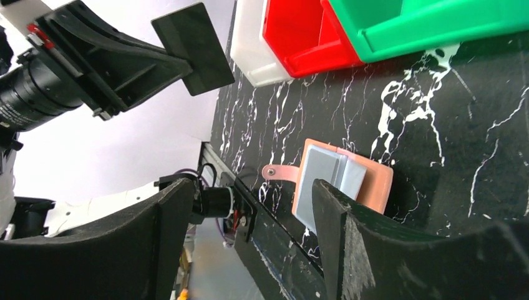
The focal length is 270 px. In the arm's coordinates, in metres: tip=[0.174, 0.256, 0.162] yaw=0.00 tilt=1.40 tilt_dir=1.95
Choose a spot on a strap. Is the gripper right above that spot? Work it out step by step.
Strap: at (276, 172)
Where the gripper would land: (422, 197)
Error right in the image ≈ -0.184 m
Error up in the image ≈ 0.055 m
Image right, in the arm's axes = (cos(yaw), sin(yaw)) = (cos(0.00), sin(0.00)) = (1.000, 0.000)
Image up, in the arm's axes = (-sin(yaw), cos(yaw)) = (0.000, 1.000)
Move = error right · image right + error up · image up = -0.184 · (1.000, 0.000) + 0.055 · (0.000, 1.000) = (-0.184, 0.055) m
Goal = tip + move = (0.174, 0.256) + (-0.184, 0.055) = (-0.010, 0.311) m
Distance to move = √((-0.184)² + 0.055²) = 0.192 m
Lined up (within 0.02 m)? 0.192 ≥ 0.02, so no
